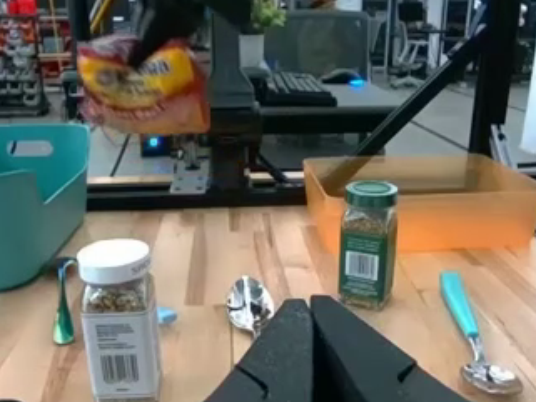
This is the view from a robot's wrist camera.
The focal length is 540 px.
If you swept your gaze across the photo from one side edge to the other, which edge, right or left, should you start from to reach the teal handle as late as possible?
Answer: left
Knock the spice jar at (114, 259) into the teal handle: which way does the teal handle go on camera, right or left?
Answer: right
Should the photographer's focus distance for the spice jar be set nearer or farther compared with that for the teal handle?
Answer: nearer
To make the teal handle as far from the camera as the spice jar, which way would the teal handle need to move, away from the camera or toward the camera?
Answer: toward the camera
